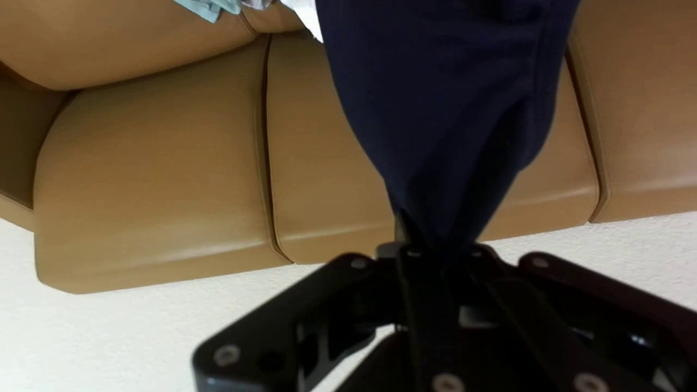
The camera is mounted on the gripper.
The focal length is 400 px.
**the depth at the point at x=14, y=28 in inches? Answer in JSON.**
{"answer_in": 28.8}

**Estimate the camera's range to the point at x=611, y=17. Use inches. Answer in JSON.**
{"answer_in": 27.5}

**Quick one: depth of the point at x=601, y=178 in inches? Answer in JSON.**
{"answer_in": 26.2}

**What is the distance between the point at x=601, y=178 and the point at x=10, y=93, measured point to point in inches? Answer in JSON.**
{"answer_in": 47.1}

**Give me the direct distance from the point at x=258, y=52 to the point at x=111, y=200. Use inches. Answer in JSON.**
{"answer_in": 17.1}

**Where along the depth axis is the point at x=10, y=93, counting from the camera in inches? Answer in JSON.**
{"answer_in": 34.4}

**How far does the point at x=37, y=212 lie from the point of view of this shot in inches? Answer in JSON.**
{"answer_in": 35.4}

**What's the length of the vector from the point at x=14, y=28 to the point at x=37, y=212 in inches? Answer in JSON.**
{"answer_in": 15.4}

